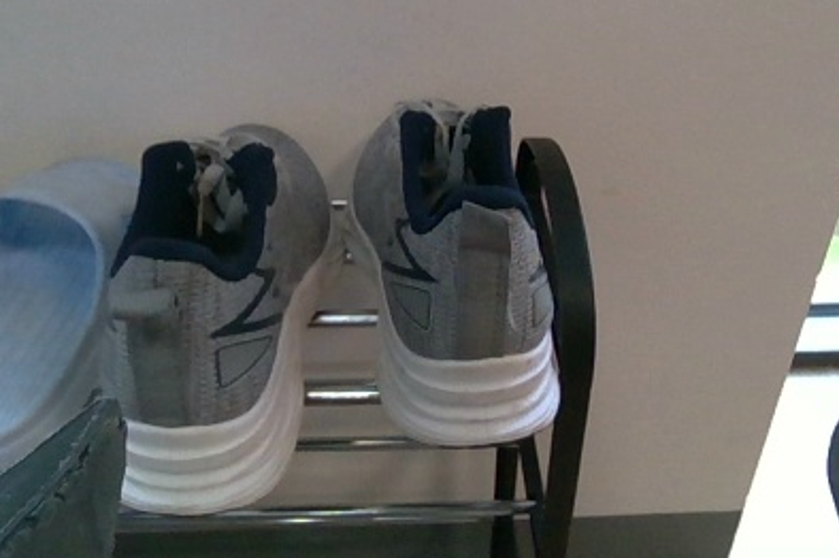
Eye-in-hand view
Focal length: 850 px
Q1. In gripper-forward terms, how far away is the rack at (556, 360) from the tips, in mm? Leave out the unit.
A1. 209

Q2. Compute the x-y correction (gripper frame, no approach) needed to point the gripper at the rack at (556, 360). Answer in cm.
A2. right: 5.3, down: 15.4

